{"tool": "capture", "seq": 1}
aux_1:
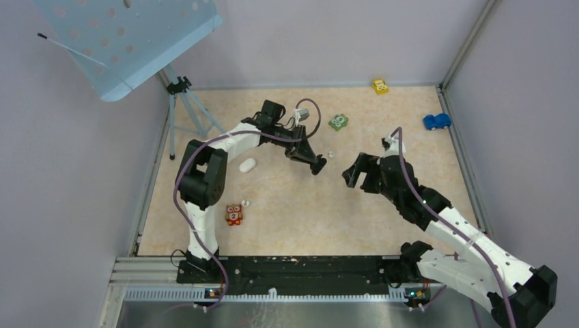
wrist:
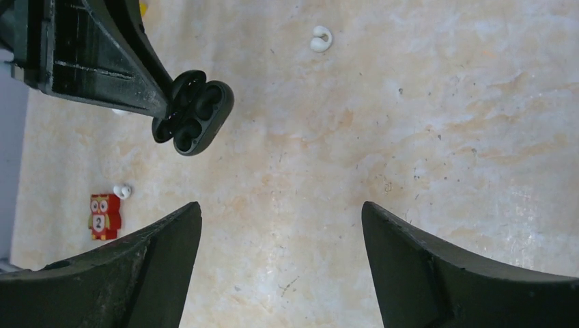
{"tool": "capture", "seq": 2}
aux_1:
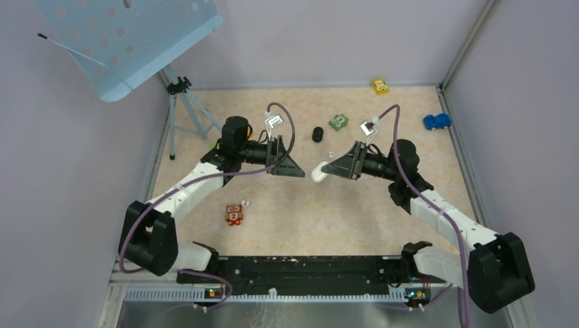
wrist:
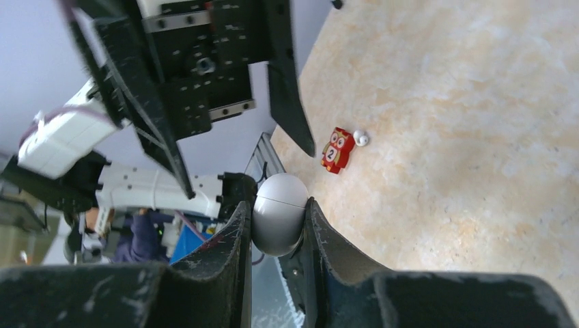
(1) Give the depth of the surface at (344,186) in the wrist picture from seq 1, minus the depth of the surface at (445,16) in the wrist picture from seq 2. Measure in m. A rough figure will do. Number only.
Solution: -0.08
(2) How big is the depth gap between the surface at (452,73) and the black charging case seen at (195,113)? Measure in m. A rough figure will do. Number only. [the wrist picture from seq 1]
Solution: 0.04
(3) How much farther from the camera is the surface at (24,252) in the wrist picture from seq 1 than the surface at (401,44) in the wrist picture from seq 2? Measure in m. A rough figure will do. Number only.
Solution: 0.13
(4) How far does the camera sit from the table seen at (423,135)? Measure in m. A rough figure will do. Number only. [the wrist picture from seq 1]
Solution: 0.27
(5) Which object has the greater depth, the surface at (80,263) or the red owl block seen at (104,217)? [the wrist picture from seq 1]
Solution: red owl block seen at (104,217)
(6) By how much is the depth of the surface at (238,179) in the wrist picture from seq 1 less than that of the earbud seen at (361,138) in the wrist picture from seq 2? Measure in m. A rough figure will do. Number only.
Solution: 0.09
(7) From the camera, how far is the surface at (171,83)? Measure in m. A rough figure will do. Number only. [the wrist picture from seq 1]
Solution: 0.23
